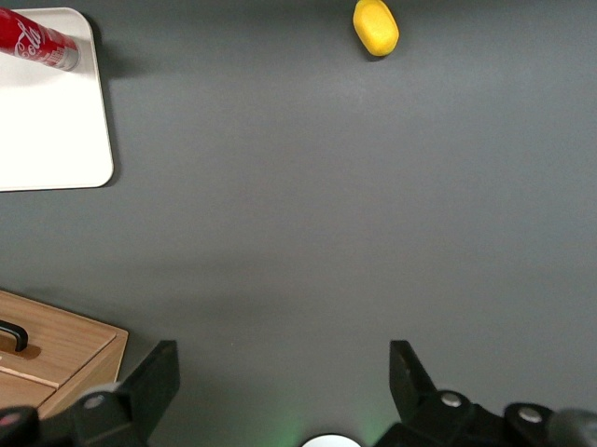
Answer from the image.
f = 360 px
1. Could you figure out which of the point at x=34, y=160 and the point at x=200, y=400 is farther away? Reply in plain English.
Probably the point at x=200, y=400.
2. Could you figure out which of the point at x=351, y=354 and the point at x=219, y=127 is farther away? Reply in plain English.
Probably the point at x=351, y=354.
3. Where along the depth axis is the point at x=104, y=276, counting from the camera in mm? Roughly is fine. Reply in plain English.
Looks like 633 millimetres.
